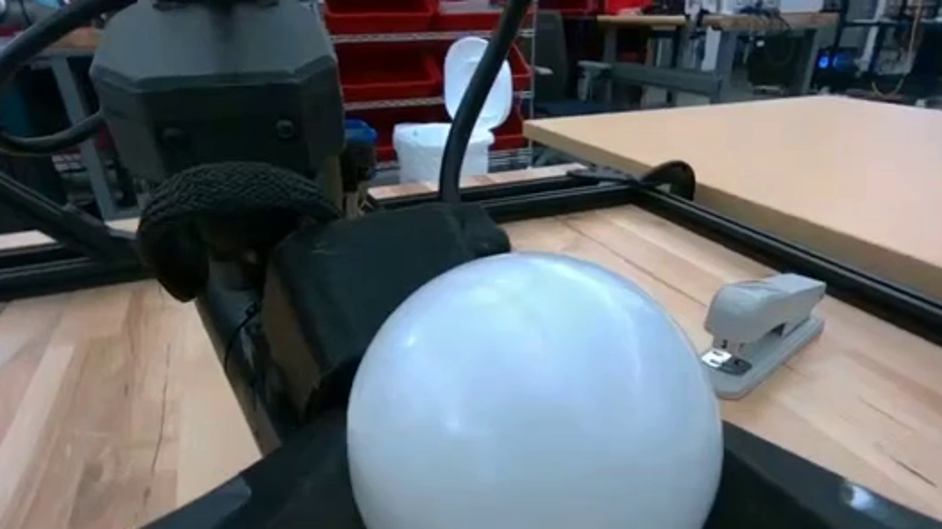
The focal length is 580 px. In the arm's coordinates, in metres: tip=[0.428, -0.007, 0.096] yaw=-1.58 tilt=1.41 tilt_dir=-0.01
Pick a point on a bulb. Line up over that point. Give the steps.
Bulb: at (535, 420)
Going straight down, the gripper lands at: (522, 419)
Error right in the image ≈ -0.001 m
Error up in the image ≈ -0.029 m
Image right, in the arm's axes = (cos(yaw), sin(yaw)) = (cos(-1.58), sin(-1.58)) = (-0.009, -1.000)
Image up, in the arm's axes = (-sin(yaw), cos(yaw)) = (1.000, -0.009)
Move = error right × image right + error up × image up = -0.001 × (-0.009, -1.000) + (-0.029) × (1.000, -0.009) = (-0.029, 0.001) m
New position = tip + move = (0.428, -0.007) + (-0.029, 0.001) = (0.399, -0.006) m
Length of the move = √((-0.029)² + 0.001²) = 0.029 m
Lined up before the move (within 0.02 m)? 0.029 ≥ 0.02, so no
